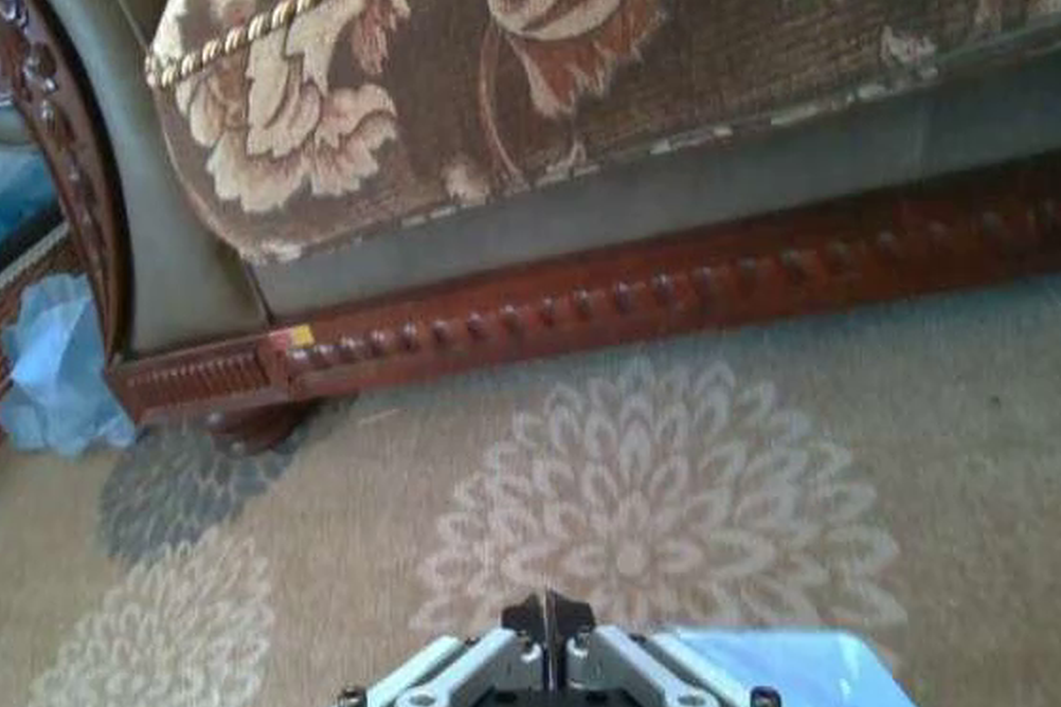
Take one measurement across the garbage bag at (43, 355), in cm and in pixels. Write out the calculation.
True size ~ 27.2 cm
Edge pixels: (24, 292), (75, 455)
Size in the image = sqrt((75 - 24)**2 + (455 - 292)**2) = 171 px
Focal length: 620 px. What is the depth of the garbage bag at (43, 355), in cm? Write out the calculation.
Distance = focal length * true size / size in the image = 620 * 27.2 / 171 = 98.6 cm
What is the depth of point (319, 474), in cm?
81.3
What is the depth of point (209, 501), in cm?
85.1
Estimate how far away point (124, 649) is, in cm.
72.7
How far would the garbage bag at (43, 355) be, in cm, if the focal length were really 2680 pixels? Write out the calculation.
Distance = focal length * true size / size in the image = 2680 * 27.2 / 171 = 426.3 cm
